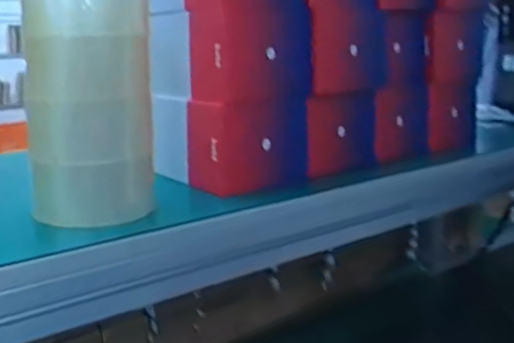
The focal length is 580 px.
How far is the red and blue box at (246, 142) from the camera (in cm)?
57.8
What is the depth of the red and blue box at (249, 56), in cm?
57.1
